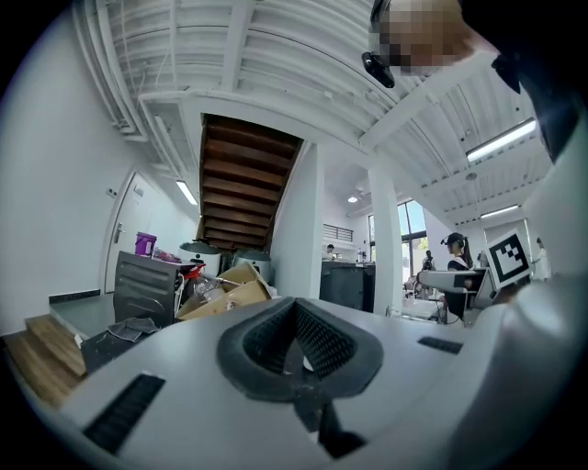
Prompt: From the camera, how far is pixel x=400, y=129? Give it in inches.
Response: 49.3 in

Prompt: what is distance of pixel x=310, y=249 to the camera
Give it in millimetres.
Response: 1218 mm

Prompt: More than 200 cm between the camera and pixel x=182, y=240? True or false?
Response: true

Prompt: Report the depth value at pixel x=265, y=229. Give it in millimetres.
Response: 2619 mm

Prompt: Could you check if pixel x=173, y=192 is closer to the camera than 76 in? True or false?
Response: false

